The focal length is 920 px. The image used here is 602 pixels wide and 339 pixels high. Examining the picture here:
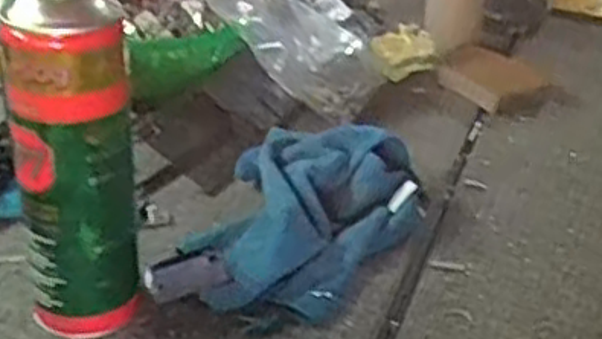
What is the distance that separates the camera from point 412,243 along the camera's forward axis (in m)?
0.65

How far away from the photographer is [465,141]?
792 millimetres

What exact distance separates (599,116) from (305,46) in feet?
0.94

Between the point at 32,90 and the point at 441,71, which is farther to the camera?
the point at 441,71

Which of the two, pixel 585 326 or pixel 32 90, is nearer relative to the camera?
pixel 32 90

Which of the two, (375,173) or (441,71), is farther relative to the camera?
(441,71)

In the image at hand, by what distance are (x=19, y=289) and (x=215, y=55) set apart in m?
0.28

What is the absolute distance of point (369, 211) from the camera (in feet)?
2.17

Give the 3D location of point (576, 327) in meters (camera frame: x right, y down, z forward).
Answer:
(0.184, 0.106, 0.604)

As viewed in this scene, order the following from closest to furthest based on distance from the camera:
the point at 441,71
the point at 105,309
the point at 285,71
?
the point at 105,309 < the point at 285,71 < the point at 441,71

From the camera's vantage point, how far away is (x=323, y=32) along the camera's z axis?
824 mm

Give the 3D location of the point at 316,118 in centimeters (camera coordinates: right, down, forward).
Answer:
(1.4, -4.5, 81.8)

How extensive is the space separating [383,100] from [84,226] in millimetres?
371

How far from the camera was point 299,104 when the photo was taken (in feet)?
2.68

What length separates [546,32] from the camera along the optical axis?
0.99 m

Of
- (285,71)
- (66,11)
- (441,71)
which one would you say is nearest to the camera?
(66,11)

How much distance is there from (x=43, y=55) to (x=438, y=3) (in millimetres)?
581

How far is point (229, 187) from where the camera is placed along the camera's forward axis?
2.316ft

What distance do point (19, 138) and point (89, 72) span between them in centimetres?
5.4

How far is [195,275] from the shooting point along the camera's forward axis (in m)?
0.57

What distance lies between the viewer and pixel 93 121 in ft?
1.63

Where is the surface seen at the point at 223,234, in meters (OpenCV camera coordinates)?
(-0.052, 0.044, 0.633)

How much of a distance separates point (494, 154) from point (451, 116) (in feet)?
0.22
